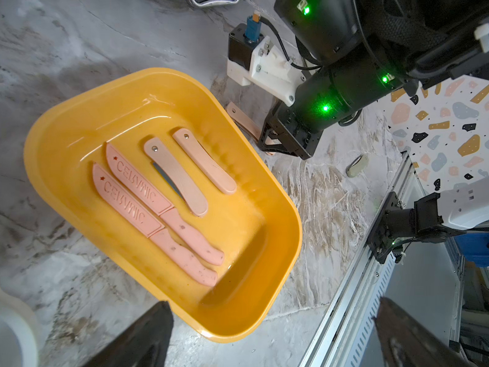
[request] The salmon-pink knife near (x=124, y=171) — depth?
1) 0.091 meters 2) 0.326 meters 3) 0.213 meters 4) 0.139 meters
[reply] 3) 0.213 meters
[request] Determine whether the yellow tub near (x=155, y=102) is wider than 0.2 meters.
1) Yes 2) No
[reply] 2) No
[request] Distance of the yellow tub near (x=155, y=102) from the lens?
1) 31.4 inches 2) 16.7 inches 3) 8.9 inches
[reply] 3) 8.9 inches
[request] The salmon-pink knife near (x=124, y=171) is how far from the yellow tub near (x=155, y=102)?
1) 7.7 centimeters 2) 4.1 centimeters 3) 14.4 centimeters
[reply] 1) 7.7 centimeters
